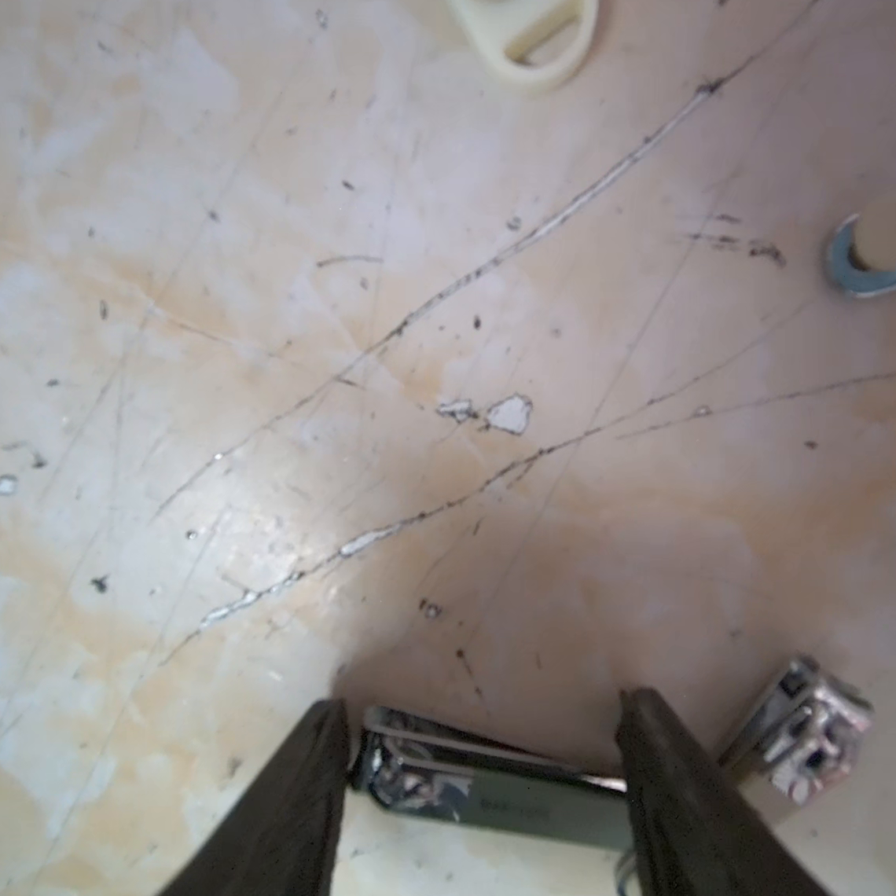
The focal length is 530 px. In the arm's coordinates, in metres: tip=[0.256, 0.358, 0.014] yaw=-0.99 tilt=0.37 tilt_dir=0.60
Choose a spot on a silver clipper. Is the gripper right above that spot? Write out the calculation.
Silver clipper: at (486, 780)
Spot straight below the gripper: (477, 744)
Error right in the picture ≈ 0.002 m
Error up in the picture ≈ -0.005 m
Picture right, in the arm's axes = (cos(yaw), sin(yaw)) = (cos(-0.99), sin(-0.99)) = (0.549, -0.836)
Picture up, in the arm's axes = (-sin(yaw), cos(yaw)) = (0.836, 0.549)
Move = error right × picture right + error up × picture up = 0.002 × (0.549, -0.836) + (-0.005) × (0.836, 0.549) = (-0.003, -0.004) m
New position = tip + move = (0.256, 0.358) + (-0.003, -0.004) = (0.253, 0.354) m
Distance to move = √((-0.003)² + (-0.004)²) = 0.005 m
Lined up (within 0.02 m)? 0.005 < 0.02, so yes
